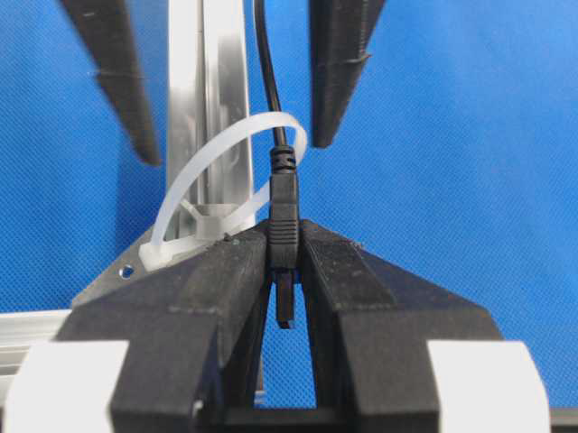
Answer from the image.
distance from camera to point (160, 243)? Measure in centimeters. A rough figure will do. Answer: Maybe 17 cm.
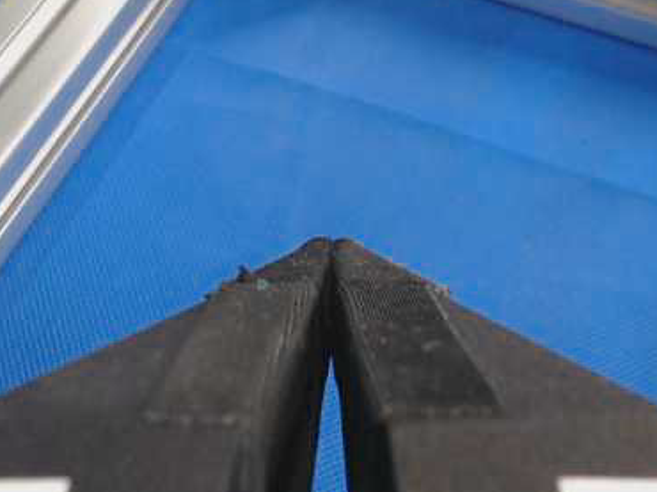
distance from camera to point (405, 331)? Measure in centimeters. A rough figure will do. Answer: Maybe 10 cm.
